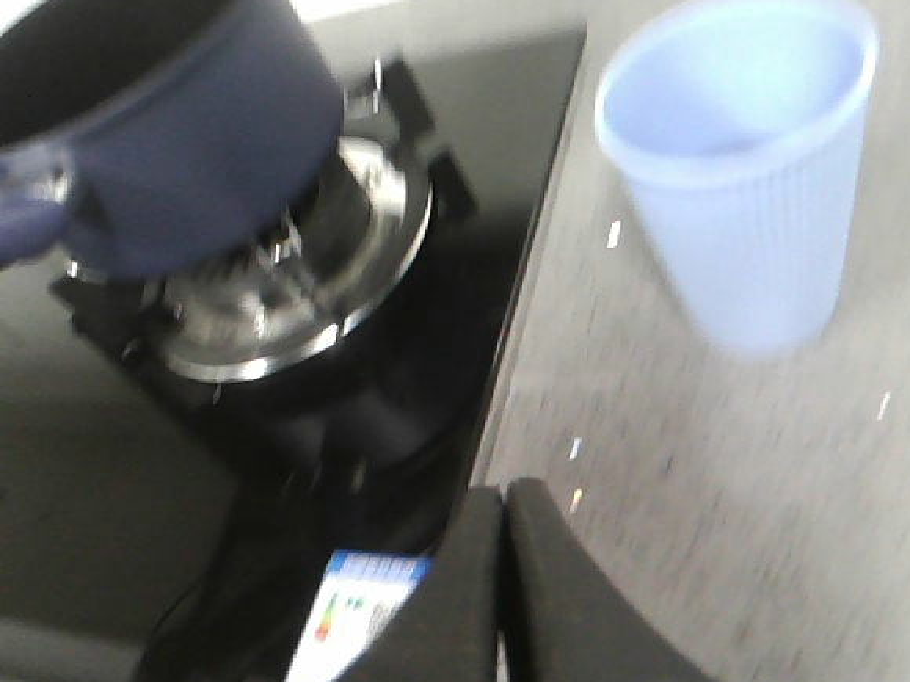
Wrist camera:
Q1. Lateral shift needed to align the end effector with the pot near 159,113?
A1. left: 0.131 metres

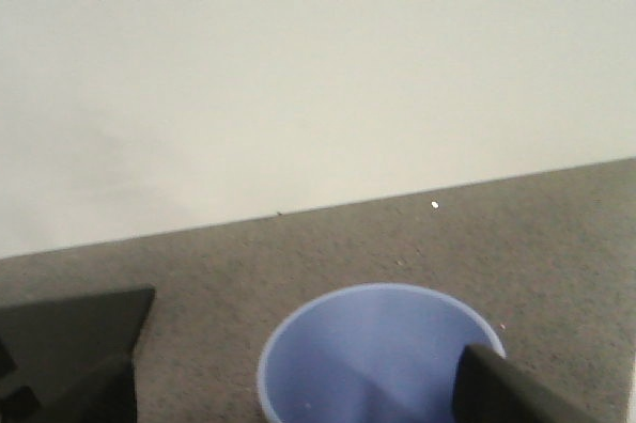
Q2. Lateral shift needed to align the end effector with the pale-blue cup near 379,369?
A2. right: 0.035 metres

